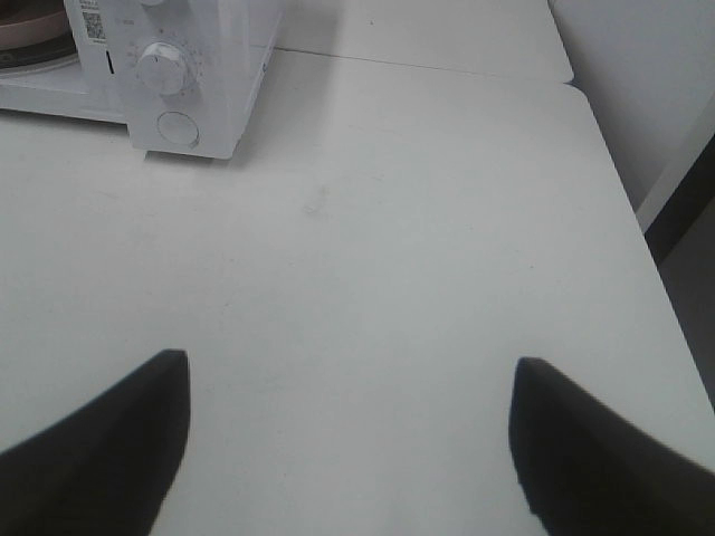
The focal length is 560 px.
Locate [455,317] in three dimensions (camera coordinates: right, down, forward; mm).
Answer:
(74, 53, 428)

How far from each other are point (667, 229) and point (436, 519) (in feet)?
3.291

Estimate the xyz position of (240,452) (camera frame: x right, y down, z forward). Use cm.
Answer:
(-7.2, 12.6, 34.7)

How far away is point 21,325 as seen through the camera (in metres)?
0.398

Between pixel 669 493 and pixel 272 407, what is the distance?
1.046ft

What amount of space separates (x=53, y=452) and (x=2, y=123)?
0.577 metres

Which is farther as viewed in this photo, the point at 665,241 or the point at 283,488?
the point at 665,241

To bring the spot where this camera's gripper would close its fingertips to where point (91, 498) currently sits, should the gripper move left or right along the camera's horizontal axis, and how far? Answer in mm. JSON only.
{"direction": "left", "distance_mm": 34}

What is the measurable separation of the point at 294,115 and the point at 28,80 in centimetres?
24.0

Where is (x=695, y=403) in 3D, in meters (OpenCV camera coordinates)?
(0.236, 0.109, 0.395)

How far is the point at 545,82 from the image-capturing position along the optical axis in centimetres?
66.9

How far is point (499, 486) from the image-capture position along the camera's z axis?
1.127ft

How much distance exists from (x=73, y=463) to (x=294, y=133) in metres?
0.520

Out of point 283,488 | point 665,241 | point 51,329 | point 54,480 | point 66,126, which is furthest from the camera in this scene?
point 665,241

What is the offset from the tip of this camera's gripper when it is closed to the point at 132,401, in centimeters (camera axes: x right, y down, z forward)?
(-3.6, -0.7, -3.1)

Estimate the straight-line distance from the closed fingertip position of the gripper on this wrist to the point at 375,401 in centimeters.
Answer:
26.5

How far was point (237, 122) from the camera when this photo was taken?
20.10 inches

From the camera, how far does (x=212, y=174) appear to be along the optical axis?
52.0 centimetres

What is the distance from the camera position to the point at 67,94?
478 millimetres

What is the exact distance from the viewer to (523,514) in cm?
33.4

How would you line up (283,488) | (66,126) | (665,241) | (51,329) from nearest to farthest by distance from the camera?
(283,488)
(51,329)
(66,126)
(665,241)

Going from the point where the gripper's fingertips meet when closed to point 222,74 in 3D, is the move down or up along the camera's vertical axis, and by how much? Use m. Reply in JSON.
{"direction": "up", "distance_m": 0.172}

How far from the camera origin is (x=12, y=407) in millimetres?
358

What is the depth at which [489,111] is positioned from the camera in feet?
2.044

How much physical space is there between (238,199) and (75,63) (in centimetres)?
19.0

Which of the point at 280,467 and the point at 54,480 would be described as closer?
the point at 54,480

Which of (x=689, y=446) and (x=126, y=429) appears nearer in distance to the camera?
(x=126, y=429)
